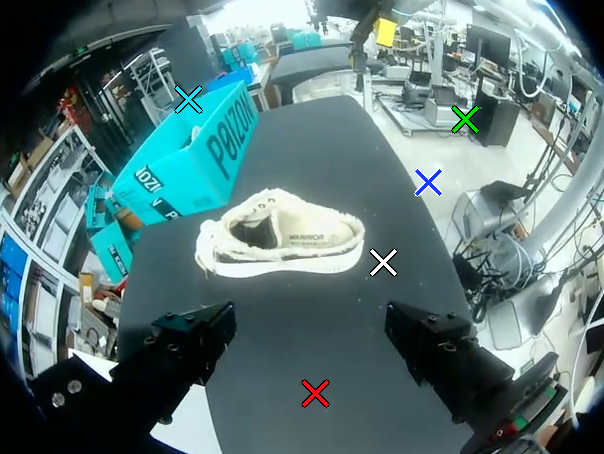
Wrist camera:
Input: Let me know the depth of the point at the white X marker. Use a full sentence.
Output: The distance between the lens and the point at the white X marker is 0.281 m.
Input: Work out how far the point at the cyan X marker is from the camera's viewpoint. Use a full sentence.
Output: The point at the cyan X marker appears at a camera distance of 1.135 m.
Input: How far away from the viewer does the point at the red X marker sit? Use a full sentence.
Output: The depth of the point at the red X marker is 0.201 m.
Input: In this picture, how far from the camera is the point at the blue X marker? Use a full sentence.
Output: The range from the camera to the point at the blue X marker is 1.235 m.
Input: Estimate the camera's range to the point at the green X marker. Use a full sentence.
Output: The image puts the point at the green X marker at a depth of 1.324 m.
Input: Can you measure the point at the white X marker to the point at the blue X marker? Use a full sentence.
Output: A straight line from the point at the white X marker to the point at the blue X marker would be 1.265 m long.
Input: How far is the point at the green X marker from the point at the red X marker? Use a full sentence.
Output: The Euclidean distance from the point at the green X marker to the point at the red X marker measures 2.238 m.
